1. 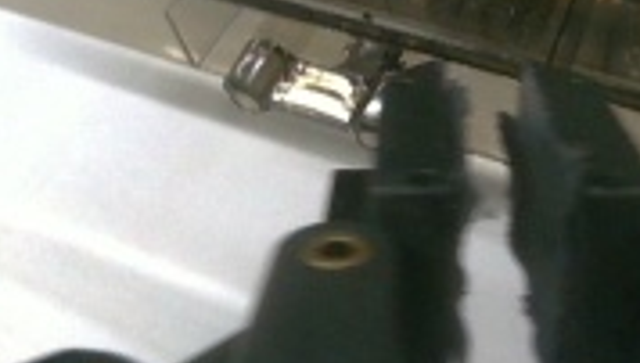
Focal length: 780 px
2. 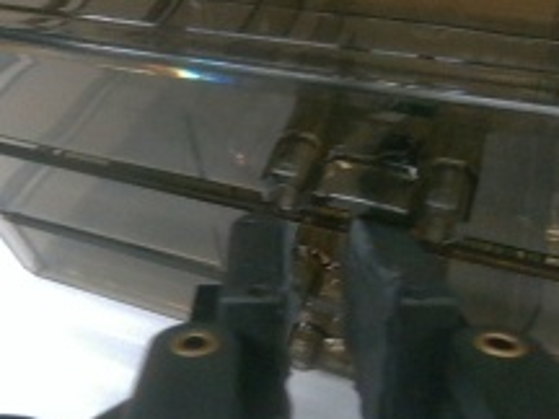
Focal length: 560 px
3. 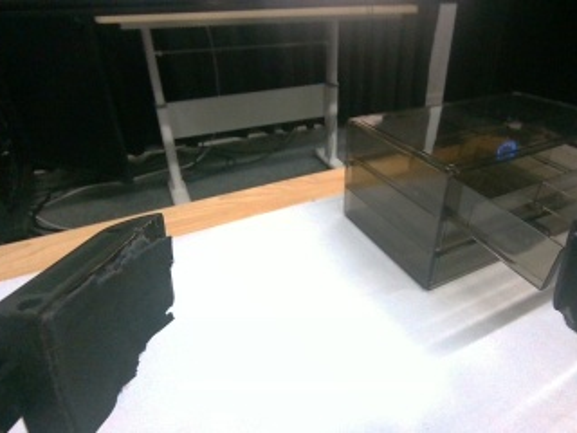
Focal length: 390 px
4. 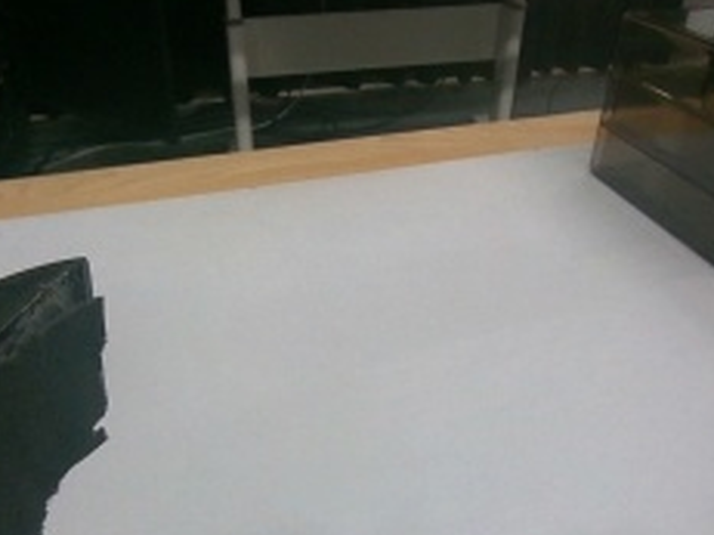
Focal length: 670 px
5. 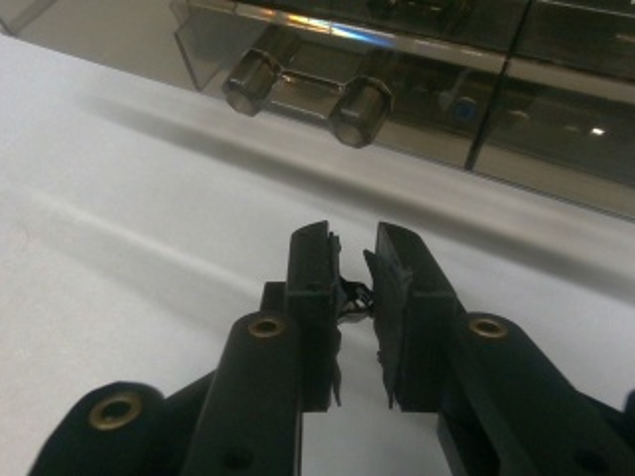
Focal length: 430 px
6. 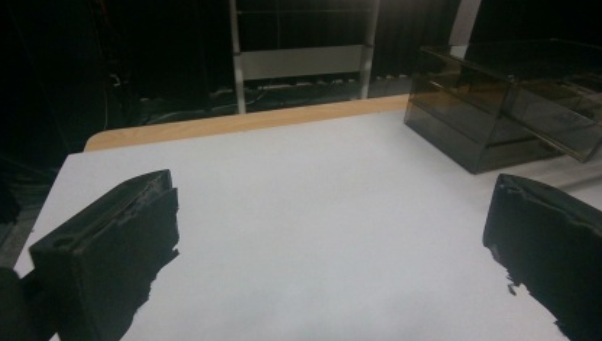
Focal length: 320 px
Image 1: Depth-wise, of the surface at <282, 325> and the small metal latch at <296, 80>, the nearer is the surface at <282, 325>.
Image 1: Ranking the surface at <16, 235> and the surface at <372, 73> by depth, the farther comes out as the surface at <16, 235>.
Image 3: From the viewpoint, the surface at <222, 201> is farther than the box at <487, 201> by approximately 233mm.
